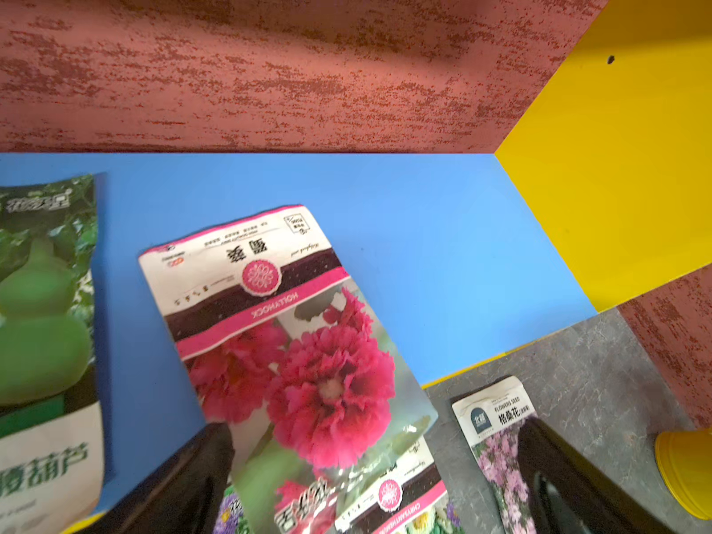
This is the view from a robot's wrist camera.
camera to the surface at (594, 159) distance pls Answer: Somewhere near 25.8 cm.
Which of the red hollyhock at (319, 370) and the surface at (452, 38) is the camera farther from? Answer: I'd go with the surface at (452, 38).
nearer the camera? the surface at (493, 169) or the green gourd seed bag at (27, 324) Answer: The green gourd seed bag at (27, 324) is the nearer one.
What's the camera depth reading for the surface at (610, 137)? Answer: Roughly 24.4 cm.
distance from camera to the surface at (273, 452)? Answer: 15.5 cm, roughly.
